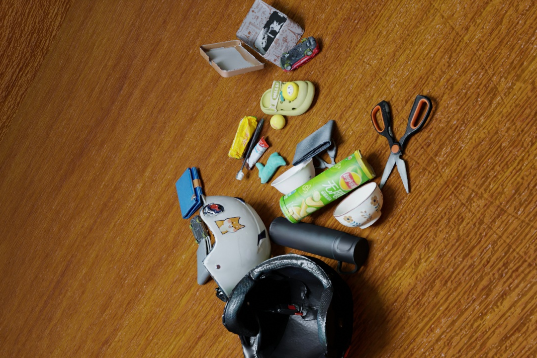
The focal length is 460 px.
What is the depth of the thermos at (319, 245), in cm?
103.2
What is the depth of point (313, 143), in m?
1.103
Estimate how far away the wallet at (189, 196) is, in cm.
140.0
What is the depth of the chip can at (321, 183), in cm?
102.2
